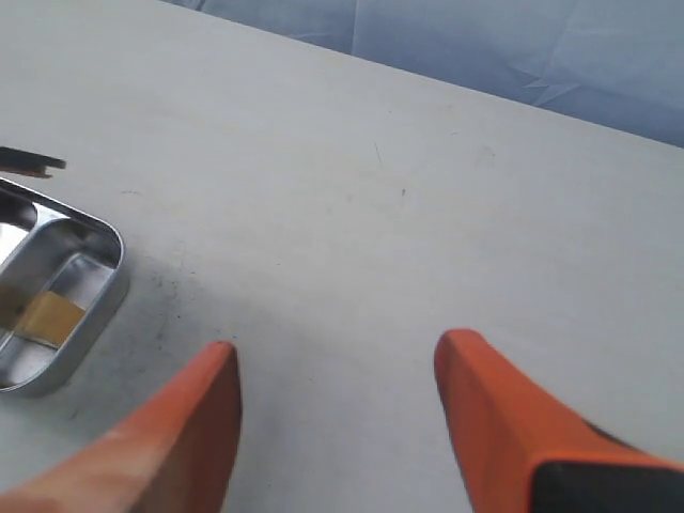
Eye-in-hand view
gripper has to go left to reach the box @ column 102, row 294? True or false?
True
Depth estimate for the box @ column 102, row 294, please. Give it in inches. Reply in plain English.
Estimated at 15.8 inches.
